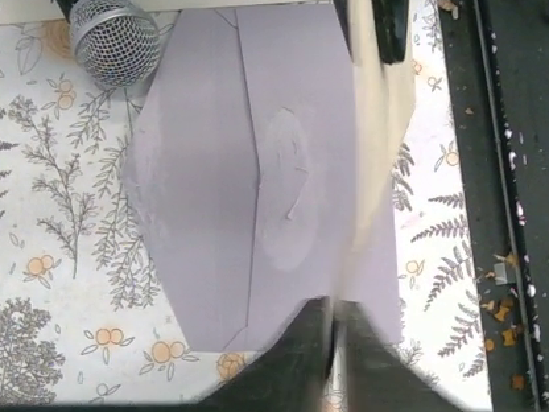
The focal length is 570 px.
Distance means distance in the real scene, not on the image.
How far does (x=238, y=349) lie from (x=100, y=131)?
0.532ft

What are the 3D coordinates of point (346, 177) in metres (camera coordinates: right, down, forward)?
(0.046, -0.017, 0.356)

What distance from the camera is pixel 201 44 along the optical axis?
37.8cm

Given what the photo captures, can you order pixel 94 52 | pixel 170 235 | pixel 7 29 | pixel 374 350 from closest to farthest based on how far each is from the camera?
1. pixel 374 350
2. pixel 94 52
3. pixel 170 235
4. pixel 7 29

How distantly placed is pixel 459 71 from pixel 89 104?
243 millimetres

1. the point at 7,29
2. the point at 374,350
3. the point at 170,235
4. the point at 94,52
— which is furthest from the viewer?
the point at 7,29

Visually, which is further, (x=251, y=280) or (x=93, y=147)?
(x=93, y=147)

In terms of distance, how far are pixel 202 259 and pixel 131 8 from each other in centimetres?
15.1

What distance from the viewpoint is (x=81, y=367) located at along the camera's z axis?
13.86 inches

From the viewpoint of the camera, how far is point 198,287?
1.157 feet

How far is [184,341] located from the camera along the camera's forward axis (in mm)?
349

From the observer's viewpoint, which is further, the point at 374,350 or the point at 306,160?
the point at 306,160

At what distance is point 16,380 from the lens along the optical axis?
354 mm

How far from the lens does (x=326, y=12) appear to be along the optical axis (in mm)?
375

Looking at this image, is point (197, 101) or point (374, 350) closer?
point (374, 350)

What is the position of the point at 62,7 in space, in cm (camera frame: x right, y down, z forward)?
(-12.3, -11.6, 35.6)

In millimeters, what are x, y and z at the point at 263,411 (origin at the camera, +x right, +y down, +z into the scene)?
(-1, 28, 77)

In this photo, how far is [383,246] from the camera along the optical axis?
1.138ft

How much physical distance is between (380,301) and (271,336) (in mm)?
70

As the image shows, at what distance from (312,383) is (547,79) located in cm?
33.2

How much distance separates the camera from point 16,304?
0.362 m

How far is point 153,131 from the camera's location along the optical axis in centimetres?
36.9

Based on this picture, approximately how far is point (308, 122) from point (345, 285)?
10.6cm
